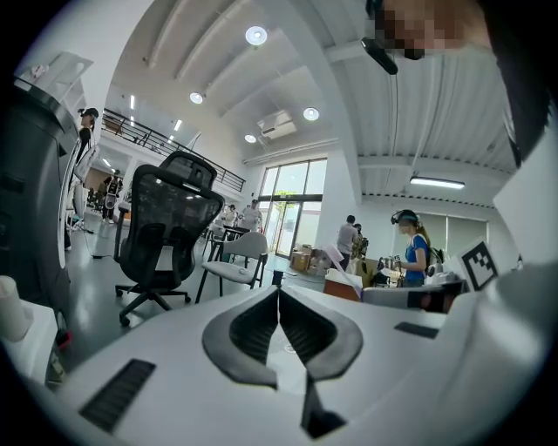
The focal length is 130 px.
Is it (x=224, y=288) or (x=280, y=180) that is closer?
(x=224, y=288)

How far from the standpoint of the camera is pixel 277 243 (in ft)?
17.22

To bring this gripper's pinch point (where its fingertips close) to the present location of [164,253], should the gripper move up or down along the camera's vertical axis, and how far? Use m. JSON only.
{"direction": "down", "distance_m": 0.123}

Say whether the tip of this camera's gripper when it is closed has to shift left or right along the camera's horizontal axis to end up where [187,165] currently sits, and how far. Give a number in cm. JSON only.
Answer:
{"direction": "left", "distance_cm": 45.4}

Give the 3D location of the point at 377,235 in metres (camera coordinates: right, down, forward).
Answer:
(2.853, 0.406, 3.243)

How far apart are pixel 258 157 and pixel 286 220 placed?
3242mm

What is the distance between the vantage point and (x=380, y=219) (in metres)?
3.26

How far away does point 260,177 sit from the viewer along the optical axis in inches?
238.50

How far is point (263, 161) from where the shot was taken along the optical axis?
596.8 cm

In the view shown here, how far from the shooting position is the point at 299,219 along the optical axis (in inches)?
193.30

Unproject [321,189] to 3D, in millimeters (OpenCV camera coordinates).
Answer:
(1601, -1190, 4634)

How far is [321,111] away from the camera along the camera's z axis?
3520mm

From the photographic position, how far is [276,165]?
5.97m

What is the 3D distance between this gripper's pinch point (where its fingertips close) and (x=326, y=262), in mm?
3862

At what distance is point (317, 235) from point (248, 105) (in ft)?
17.99

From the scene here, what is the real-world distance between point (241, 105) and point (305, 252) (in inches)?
235.02

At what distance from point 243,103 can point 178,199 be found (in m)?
5.56

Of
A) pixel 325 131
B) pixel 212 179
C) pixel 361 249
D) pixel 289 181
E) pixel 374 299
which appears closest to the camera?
pixel 374 299

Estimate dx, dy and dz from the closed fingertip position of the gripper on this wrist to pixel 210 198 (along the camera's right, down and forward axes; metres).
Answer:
(-0.392, -0.188, 0.586)

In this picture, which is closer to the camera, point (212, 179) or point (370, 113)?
point (212, 179)

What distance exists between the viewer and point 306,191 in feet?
16.31

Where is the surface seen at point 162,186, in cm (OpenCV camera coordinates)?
(-53.9, -16.3, 48.8)

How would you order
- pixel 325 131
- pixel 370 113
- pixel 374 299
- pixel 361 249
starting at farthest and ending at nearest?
1. pixel 325 131
2. pixel 361 249
3. pixel 370 113
4. pixel 374 299

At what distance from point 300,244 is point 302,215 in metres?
1.09

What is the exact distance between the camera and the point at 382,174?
7.814 feet

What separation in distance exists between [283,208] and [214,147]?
4046mm

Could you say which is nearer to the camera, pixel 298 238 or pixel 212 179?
pixel 212 179
